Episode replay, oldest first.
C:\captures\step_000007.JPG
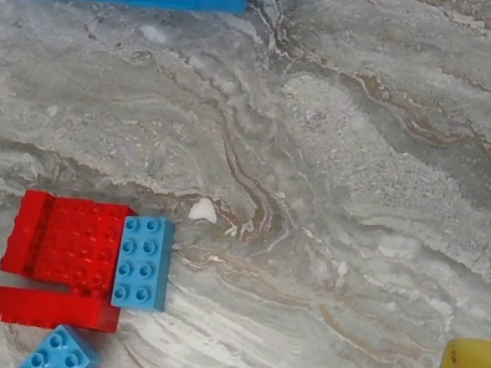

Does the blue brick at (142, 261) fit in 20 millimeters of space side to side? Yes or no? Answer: no
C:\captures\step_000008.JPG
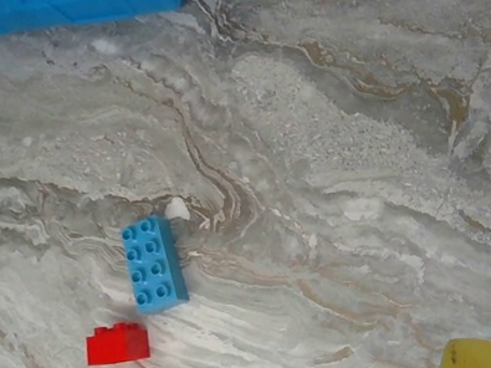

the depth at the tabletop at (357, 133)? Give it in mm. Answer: 321 millimeters
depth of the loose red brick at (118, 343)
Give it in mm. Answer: 325 millimeters
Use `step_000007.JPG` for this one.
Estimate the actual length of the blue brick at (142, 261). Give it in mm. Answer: 63 millimeters
